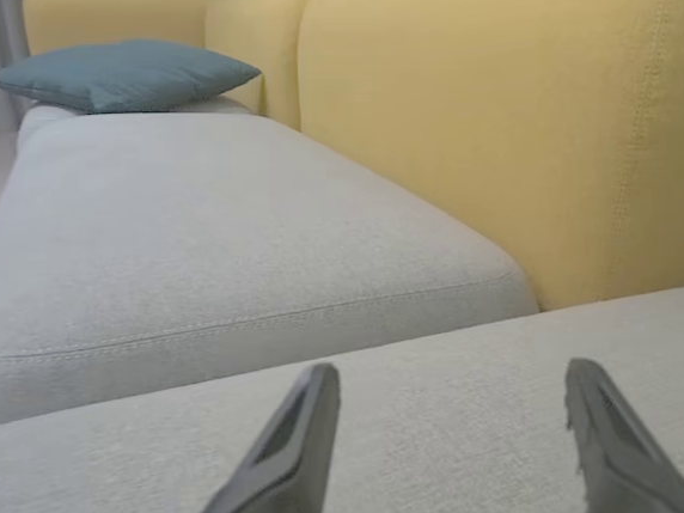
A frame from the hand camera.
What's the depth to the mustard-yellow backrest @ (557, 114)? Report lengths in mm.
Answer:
636 mm
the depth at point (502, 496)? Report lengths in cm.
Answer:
23.5 cm
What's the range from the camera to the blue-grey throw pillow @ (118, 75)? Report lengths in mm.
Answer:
1514 mm
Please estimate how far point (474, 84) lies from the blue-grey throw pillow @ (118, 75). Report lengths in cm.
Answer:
101.4 cm
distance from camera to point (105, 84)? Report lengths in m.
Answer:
1.481 m
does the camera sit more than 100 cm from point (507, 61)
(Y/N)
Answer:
N
